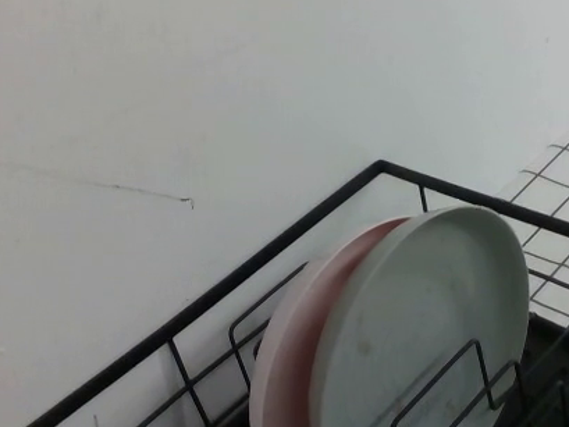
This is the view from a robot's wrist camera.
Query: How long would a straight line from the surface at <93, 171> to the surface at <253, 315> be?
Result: Roughly 168 millimeters.
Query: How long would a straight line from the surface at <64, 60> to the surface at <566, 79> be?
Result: Roughly 502 millimeters.
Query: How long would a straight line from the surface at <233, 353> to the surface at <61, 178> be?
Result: Roughly 186 millimeters.
